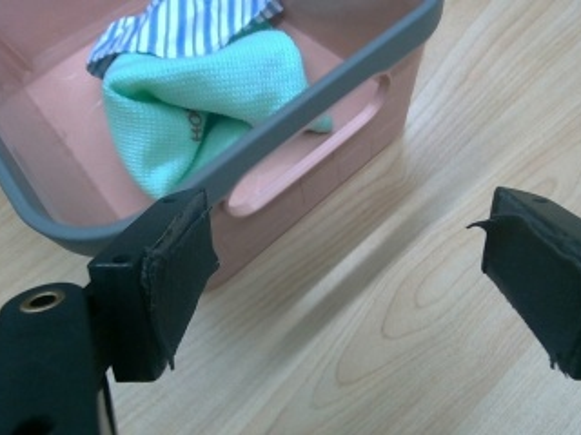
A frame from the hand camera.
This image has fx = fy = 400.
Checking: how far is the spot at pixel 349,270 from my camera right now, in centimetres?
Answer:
20
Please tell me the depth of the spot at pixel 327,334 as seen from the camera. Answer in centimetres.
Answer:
19
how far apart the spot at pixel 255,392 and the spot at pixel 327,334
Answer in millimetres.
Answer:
42
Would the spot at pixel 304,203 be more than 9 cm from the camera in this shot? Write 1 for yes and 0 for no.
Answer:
1
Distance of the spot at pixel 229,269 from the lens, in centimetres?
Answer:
20
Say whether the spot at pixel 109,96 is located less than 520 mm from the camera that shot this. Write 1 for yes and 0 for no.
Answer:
1
